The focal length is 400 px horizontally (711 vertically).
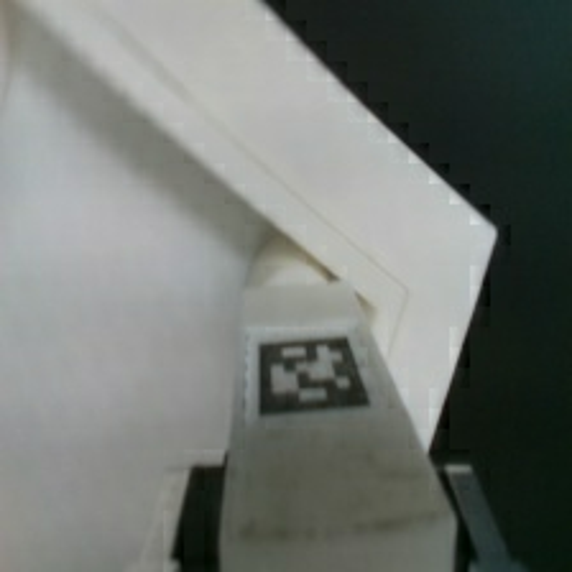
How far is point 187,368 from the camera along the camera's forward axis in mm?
145

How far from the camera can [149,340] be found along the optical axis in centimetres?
14.2

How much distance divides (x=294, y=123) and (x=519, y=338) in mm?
106

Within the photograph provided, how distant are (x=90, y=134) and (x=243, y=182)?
0.056 meters

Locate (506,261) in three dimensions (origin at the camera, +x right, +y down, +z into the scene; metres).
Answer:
(0.081, -0.004, 0.152)

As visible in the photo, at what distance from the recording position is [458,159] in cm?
14.5

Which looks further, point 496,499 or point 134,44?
point 496,499

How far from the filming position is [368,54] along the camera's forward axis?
136 mm

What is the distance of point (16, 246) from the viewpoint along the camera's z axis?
13.4cm

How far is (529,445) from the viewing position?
165mm

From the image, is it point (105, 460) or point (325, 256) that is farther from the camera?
point (105, 460)

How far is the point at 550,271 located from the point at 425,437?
69 mm

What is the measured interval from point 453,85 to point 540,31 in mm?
32

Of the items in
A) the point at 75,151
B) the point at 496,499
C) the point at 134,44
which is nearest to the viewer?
the point at 134,44

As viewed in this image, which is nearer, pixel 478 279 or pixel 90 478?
pixel 478 279

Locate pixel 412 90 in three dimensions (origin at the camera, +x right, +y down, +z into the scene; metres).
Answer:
(0.042, -0.037, 0.139)

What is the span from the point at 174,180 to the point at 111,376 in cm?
4.6

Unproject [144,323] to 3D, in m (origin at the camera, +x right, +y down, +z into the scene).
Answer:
(-0.051, 0.008, 0.141)

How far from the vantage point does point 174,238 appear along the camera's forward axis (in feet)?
0.451

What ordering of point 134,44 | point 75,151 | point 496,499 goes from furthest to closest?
point 496,499 → point 75,151 → point 134,44

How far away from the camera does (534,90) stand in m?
0.144

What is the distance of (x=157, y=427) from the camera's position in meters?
0.147
